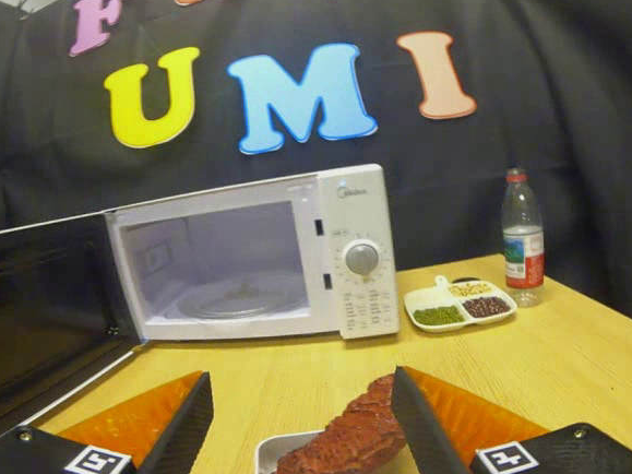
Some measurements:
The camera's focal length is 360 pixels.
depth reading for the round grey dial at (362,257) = 41.3 cm
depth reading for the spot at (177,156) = 88.0 cm
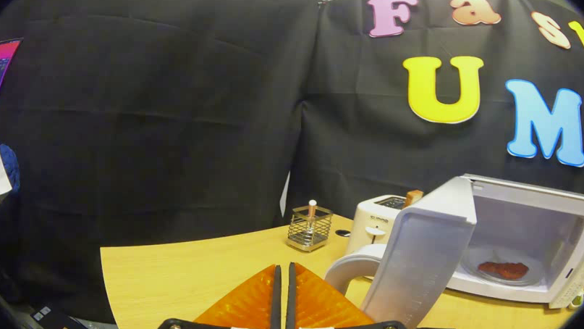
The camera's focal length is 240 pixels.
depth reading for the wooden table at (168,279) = 32.9 cm
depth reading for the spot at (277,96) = 98.4 cm
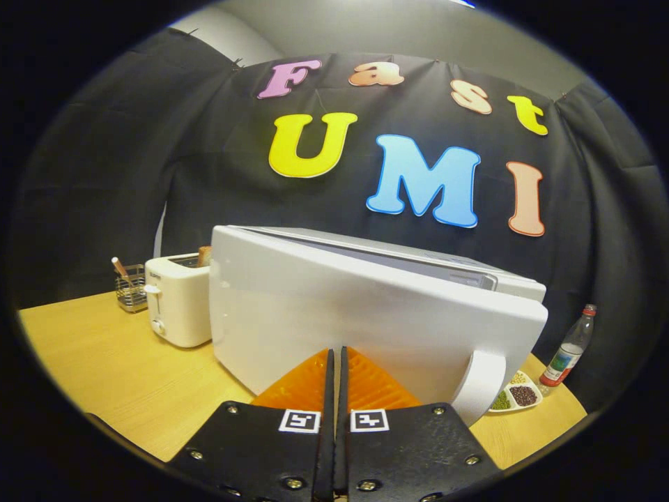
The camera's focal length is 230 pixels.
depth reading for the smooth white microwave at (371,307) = 13.2 cm
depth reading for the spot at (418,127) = 63.5 cm
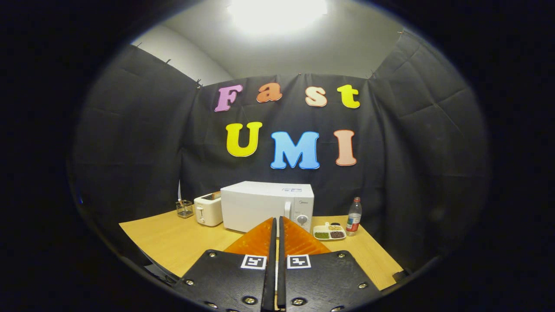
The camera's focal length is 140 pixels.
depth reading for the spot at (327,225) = 62.0 cm
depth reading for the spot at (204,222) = 57.0 cm
